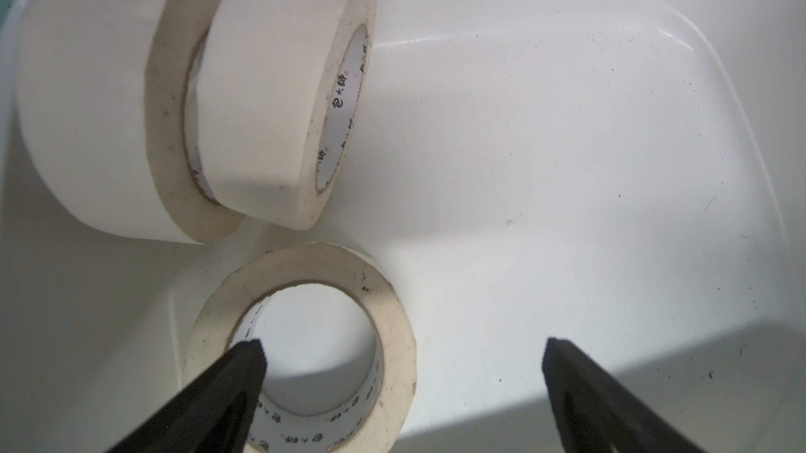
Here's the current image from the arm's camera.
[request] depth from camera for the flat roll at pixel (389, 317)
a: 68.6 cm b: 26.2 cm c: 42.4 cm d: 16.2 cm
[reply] d
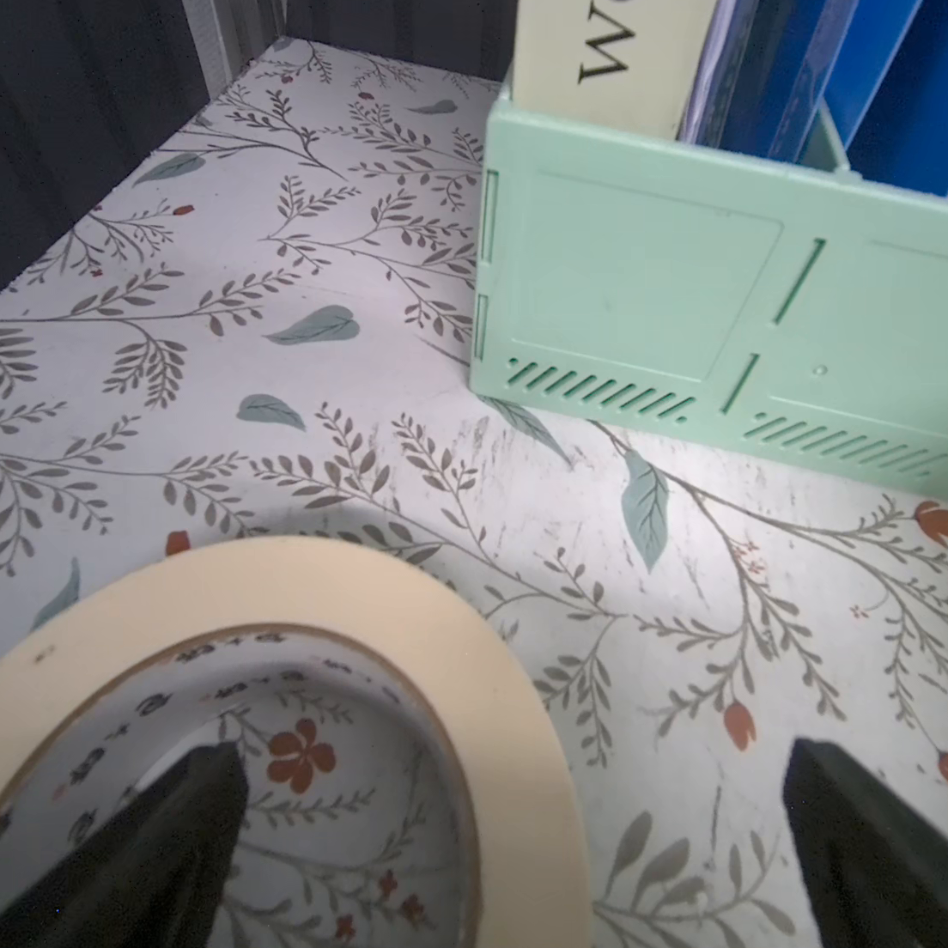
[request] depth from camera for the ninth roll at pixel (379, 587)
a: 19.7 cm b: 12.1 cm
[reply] b
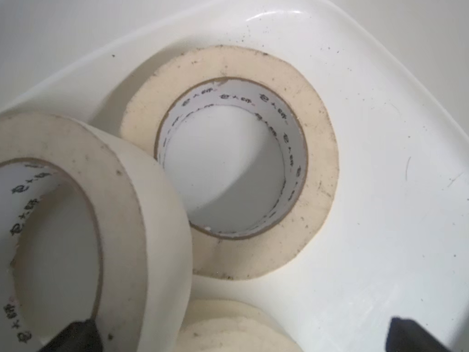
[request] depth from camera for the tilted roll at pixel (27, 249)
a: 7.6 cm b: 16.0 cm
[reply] b
